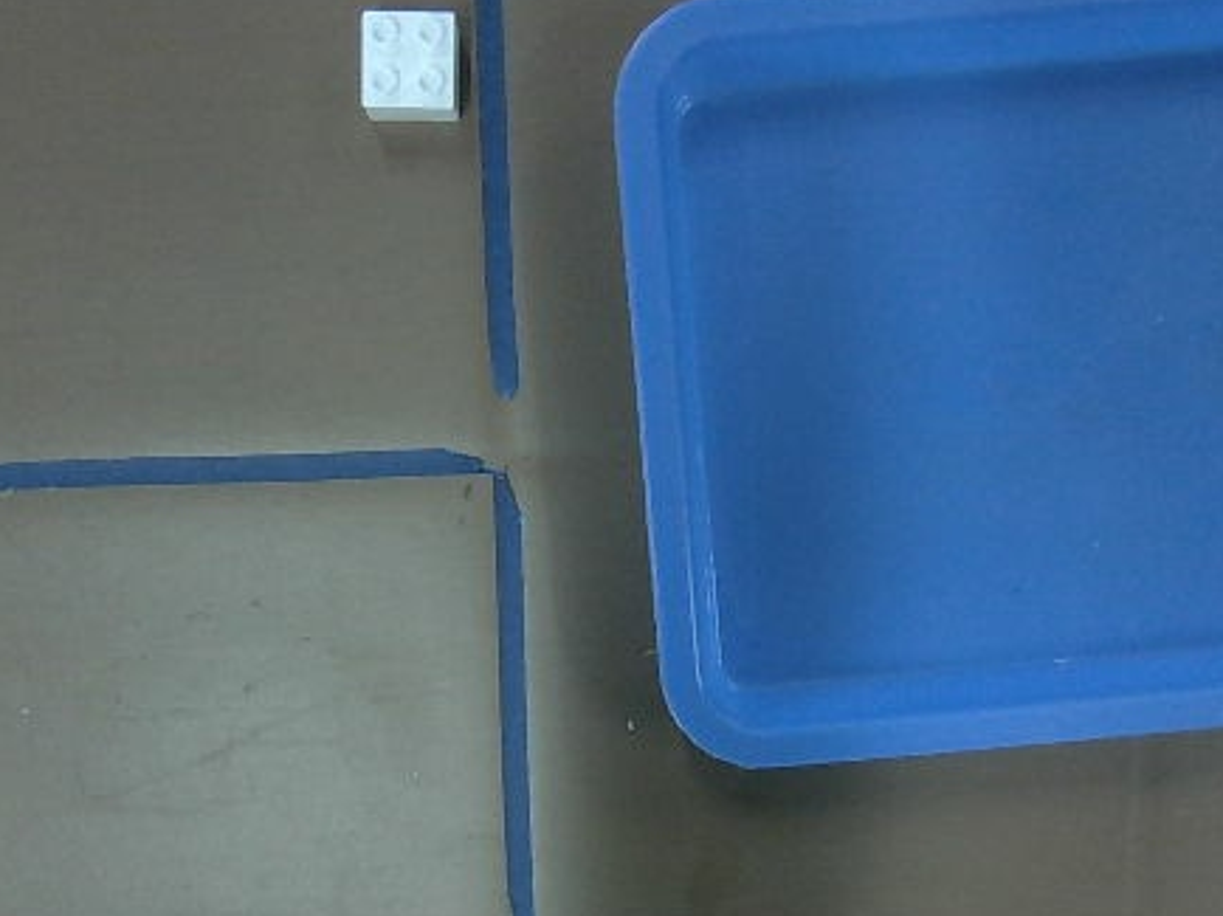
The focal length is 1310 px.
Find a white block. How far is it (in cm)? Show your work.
Pixel: (410, 43)
Opposite edges: (410, 12), (410, 119)
Apparent size = 119 − 12 = 107 px
True size ≈ 3.5 cm
Depth = focal length × true size / apparent size = 1310 × 3.5 / 107 = 42.9 cm
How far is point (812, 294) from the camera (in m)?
0.479
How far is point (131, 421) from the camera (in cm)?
48.5
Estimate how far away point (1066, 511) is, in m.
0.489
